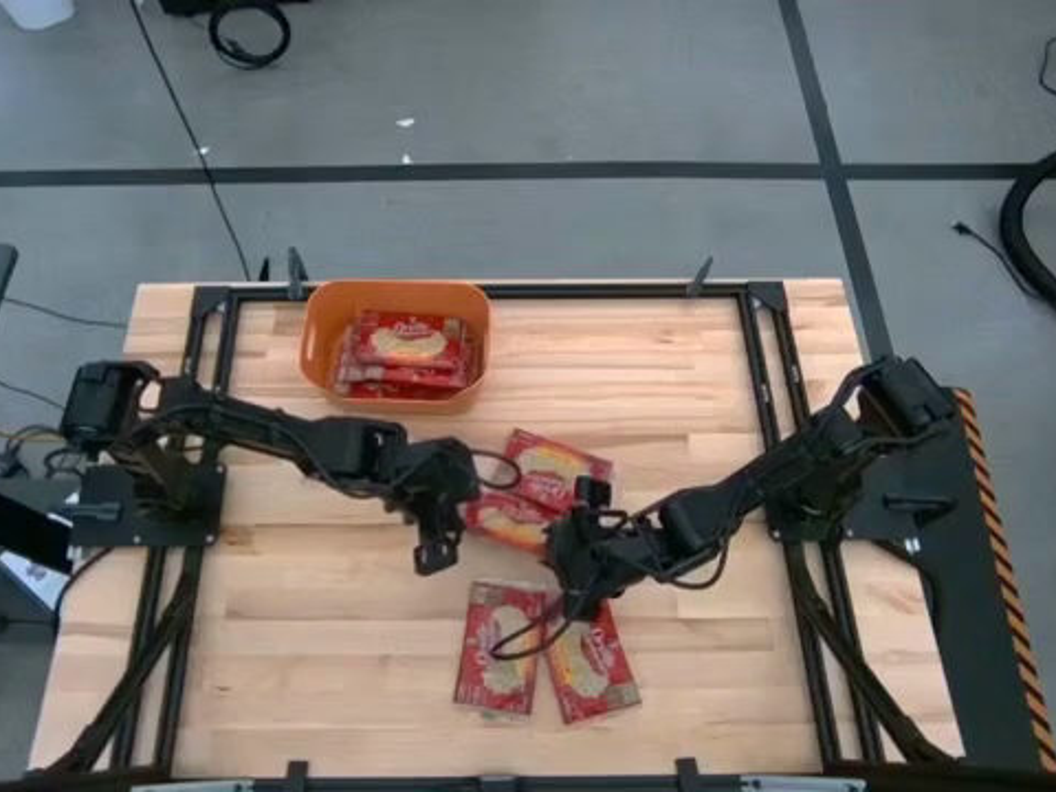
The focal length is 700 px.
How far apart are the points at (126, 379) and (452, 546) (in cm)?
40.2
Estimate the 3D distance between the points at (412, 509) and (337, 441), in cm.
15.3
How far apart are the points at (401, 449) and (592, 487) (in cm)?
26.3
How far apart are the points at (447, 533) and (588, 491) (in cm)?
18.7
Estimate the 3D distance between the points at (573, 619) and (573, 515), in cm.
12.8
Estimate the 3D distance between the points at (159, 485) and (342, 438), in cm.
27.8
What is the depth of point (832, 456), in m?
0.67
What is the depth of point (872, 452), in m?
0.68
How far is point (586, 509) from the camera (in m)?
0.90
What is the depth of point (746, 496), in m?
0.72
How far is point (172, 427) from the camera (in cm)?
67.6
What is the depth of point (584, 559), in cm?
77.0
